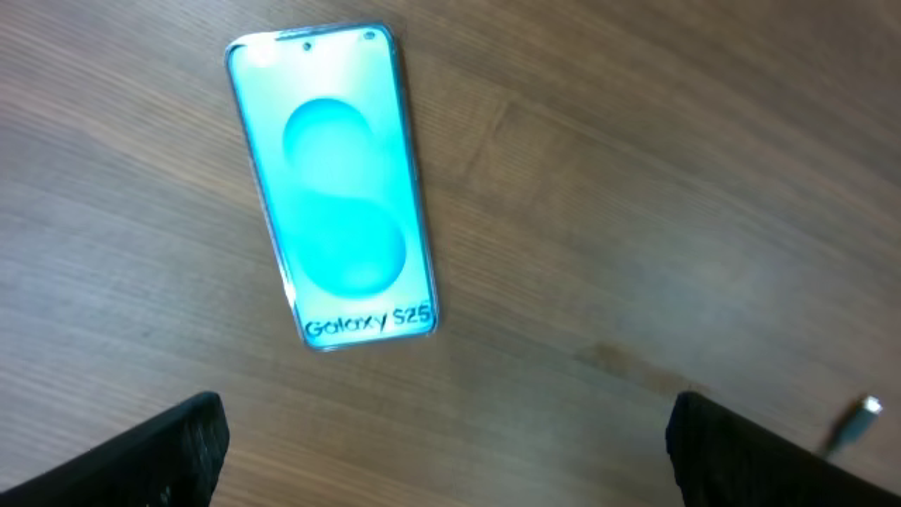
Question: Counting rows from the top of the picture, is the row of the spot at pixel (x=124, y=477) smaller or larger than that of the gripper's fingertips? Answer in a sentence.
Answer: The row number is larger for the spot at pixel (x=124, y=477).

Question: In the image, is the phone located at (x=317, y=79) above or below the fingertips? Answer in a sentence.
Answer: In the image, the phone located at (x=317, y=79) is above the fingertips.

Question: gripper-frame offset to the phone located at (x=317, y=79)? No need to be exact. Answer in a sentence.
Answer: That's 2 inches left, 2 inches up and 5 inches forward.

